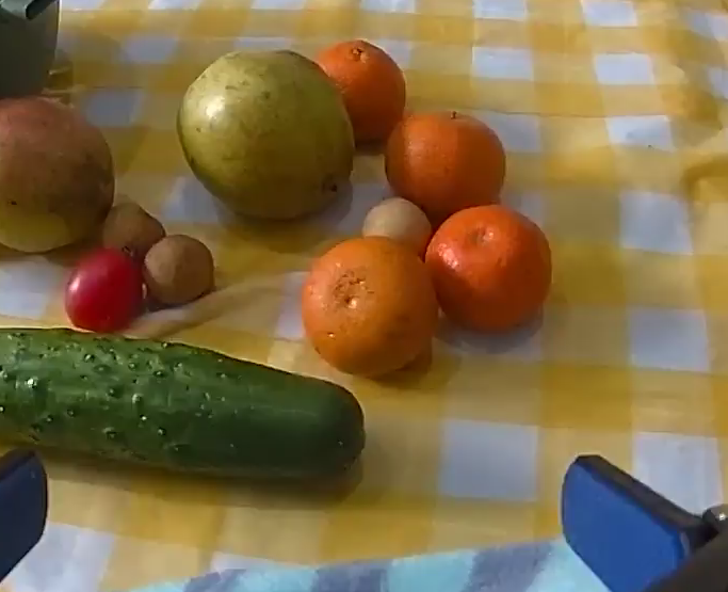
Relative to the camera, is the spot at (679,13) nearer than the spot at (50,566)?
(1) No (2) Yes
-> 1
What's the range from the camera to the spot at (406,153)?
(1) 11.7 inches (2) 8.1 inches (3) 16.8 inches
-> 1
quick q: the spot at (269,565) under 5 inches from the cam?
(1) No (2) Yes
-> 1
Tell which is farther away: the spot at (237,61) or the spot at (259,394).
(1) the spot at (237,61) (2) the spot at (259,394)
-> 1
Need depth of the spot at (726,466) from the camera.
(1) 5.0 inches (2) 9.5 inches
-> 2
